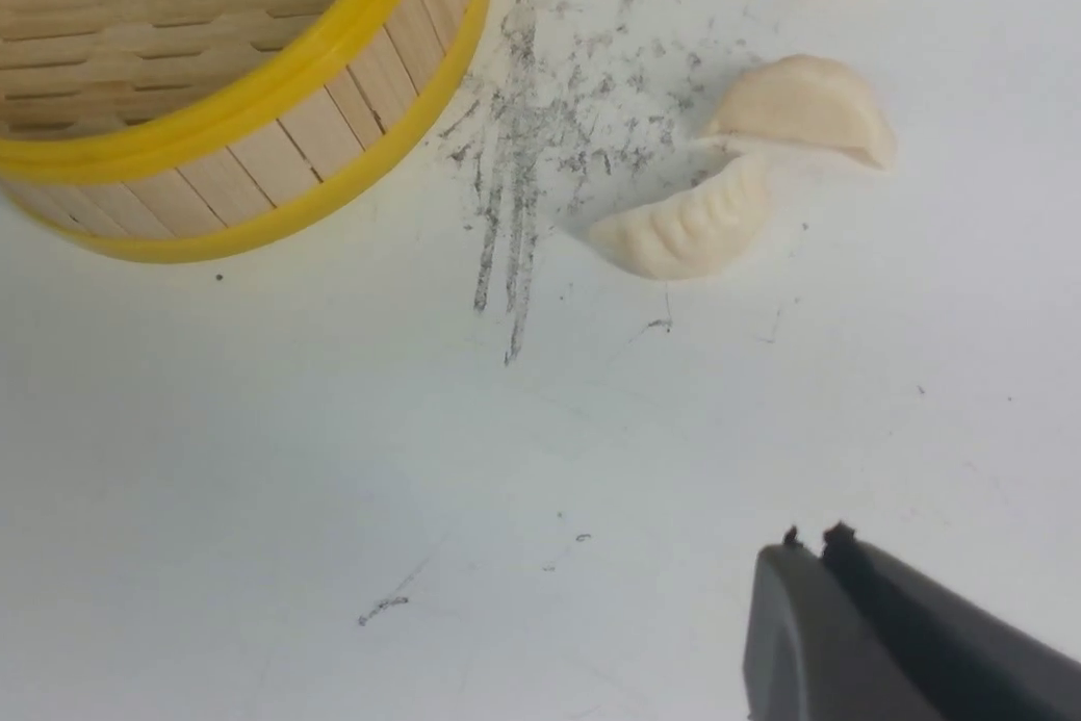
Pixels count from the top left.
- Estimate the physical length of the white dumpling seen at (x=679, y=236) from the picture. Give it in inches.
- 1.9 in
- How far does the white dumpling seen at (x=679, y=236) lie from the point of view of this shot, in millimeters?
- 281 mm
